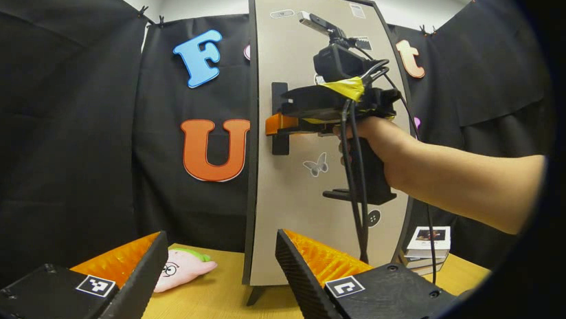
Q: Find the real distance, not the image one, between the point at (224, 255) and the point at (257, 44). In millimeters, please. No need to be exact. Format: JSON
A: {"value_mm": 852}
Q: distance the point at (57, 238) and the point at (189, 67)
In millimeters, please. No need to be exact. Format: JSON
A: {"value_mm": 1090}
Q: How far is the point at (257, 124) away from the point at (164, 158) in millimeters? No need to be exact. Format: JSON
A: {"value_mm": 644}
Q: Estimate depth: the point at (257, 124). In millimeters, please. No need to be exact. Format: JSON
A: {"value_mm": 446}
Q: Estimate depth: the point at (57, 238). In millimeters, please. No need to be exact. Format: JSON
A: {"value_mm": 448}
Q: Give the range difference of the point at (224, 255) relative to the point at (257, 44). In millimeters, please. No need to be exact. Format: JSON
A: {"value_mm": 363}
Q: Pick the nearer of the point at (70, 13) and the point at (189, 67). Format: JSON
A: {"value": "point at (70, 13)"}
Q: Give the depth of the point at (164, 158) relative to the camera. In millimeters, please. No need to be exact. Format: JSON
A: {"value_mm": 876}
